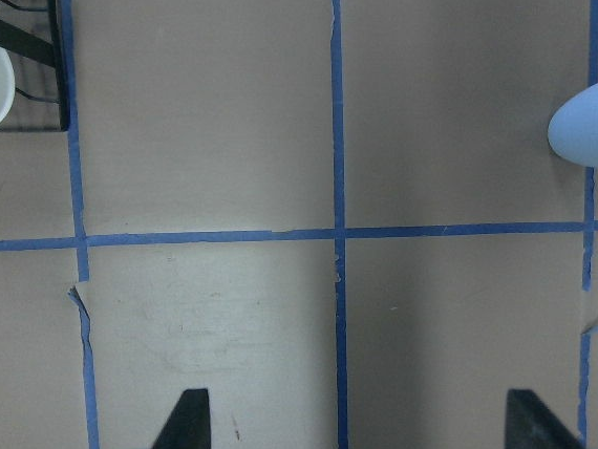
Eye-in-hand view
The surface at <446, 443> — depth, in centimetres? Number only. 47.5
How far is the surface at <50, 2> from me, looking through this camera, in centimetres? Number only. 42.8
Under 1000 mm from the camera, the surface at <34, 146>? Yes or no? yes
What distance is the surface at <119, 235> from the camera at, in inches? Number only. 18.0
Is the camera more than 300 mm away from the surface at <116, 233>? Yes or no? yes
